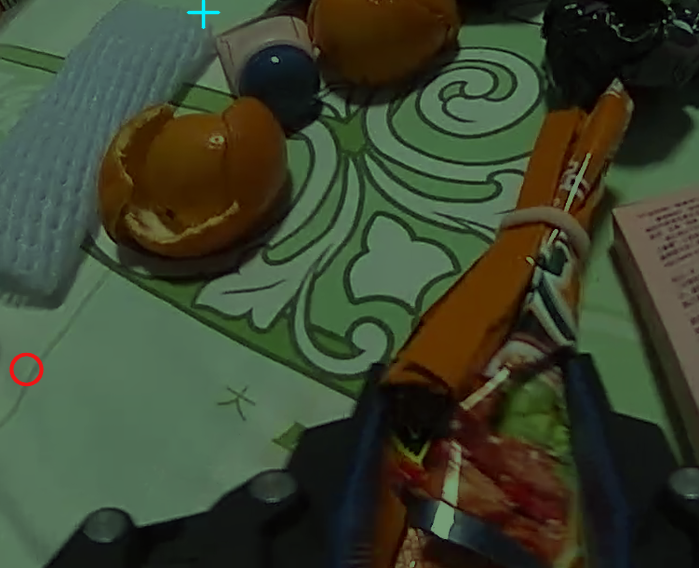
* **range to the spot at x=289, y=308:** 17.5cm
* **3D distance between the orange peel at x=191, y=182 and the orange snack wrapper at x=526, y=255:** 11.5cm
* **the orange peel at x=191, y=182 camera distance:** 18.6cm
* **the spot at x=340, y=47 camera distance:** 21.3cm
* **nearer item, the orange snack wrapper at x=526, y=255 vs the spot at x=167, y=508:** the orange snack wrapper at x=526, y=255
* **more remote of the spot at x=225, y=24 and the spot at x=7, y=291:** the spot at x=225, y=24
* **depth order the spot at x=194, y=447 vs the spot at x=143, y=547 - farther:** the spot at x=194, y=447
